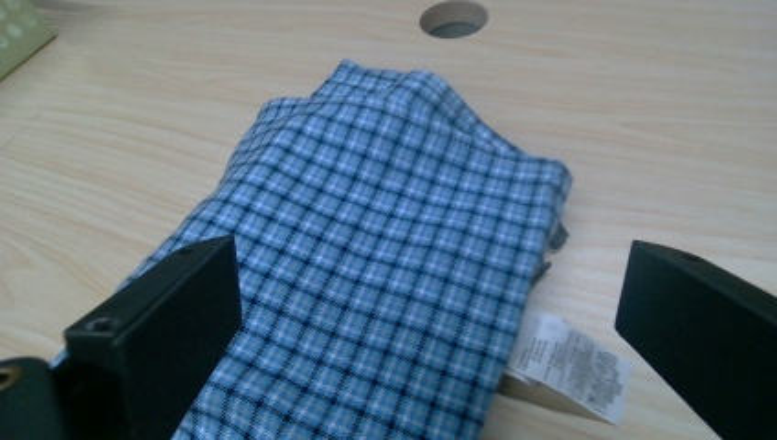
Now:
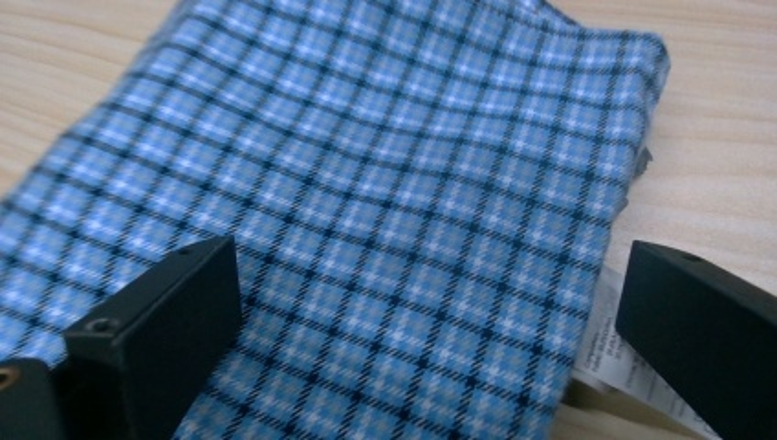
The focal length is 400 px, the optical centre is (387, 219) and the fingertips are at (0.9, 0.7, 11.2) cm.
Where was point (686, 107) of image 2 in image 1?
[594, 201]
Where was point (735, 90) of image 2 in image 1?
[625, 190]
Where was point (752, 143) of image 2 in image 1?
[633, 226]
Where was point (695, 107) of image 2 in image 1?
[599, 201]
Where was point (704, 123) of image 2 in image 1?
[604, 212]
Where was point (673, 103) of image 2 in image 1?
[586, 198]
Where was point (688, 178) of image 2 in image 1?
[593, 248]
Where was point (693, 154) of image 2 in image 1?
[596, 233]
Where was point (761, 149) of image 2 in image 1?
[639, 230]
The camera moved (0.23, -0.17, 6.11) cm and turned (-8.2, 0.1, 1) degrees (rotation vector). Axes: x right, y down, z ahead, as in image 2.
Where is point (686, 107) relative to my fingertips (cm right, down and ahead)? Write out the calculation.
Match in image 1: (594, 201)
Lens distortion: small
Corrected for the turn = (594, 201) rotated by (8.2, -0.1, -1) degrees = (596, 139)
Disparity in x = 596 − 686 = -90 px
Pixels from centre = 596 − 387 = 209 px
Depth = (focal length × move right − pixels from centre × move ahead) ÷ disparity = (400 × 0.23 − 209 × 6.11) ÷ (-90) = (92 − 1276.99) ÷ (-90) = -1184.99 ÷ (-90) = 13.2 cm
Right of the camera ≈ 10.0 cm
Down from the camera ≈ -3.8 cm
Offset = (right, down, depth) − fingertips = (10.0, -3.8, 13.2) − (0.9, 0.7, 11.2) = (9.1, -4.5, 2.0) cm
Between the fingers? no
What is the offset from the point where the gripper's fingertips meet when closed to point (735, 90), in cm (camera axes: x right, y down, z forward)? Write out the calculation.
Match in image 1: (625, 190)
Lens distortion: small
Corrected for the turn = (625, 190) rotated by (8.2, -0.1, -1) degrees = (628, 127)
Disparity in x = 628 − 735 = -107 px
Pixels from centre = 628 − 387 = 241 px
Depth = (focal length × move right − pixels from centre × move ahead) ÷ disparity = (400 × 0.23 − 241 × 6.11) ÷ (-107) = (92 − 1472.51) ÷ (-107) = -1380.51 ÷ (-107) = 12.9 cm
Right of the camera = (x − centre x) × depth ÷ focal length = (735 − 387) × 12.9 ÷ 400 = 11.2 cm
Down from the camera = (y − centre y) × depth ÷ focal length = (90 − 219) × 12.9 ÷ 400 = -4.2 cm
Offset = (right, down, depth) − fingertips = (11.2, -4.2, 12.9) − (0.9, 0.7, 11.2) = (10.3, -4.9, 1.7) cm
Between the fingers? no
